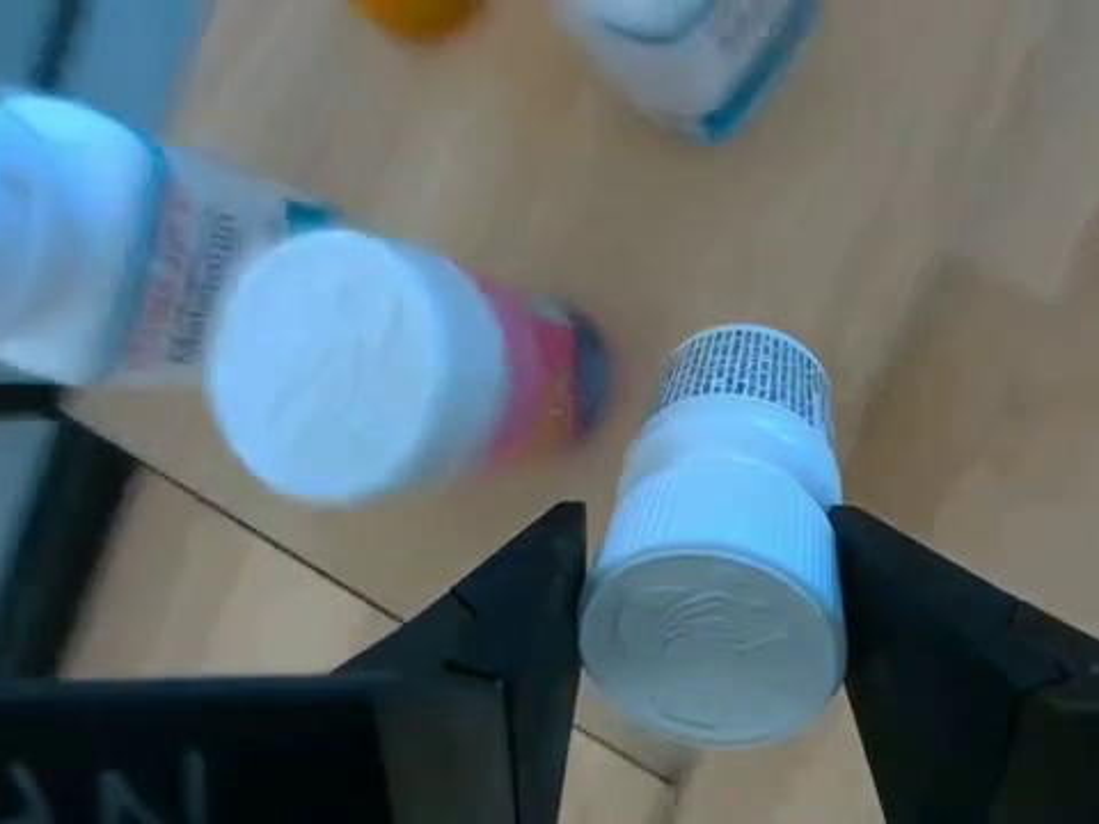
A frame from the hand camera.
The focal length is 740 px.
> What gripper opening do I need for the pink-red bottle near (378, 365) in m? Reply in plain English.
Close to 0.037 metres.
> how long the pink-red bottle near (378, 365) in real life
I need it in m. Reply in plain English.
0.056 metres, roughly.
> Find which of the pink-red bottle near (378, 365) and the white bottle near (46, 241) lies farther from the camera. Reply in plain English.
It's the white bottle.
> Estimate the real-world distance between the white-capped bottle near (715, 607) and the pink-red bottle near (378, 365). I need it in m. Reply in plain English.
About 0.053 metres, straight-line.
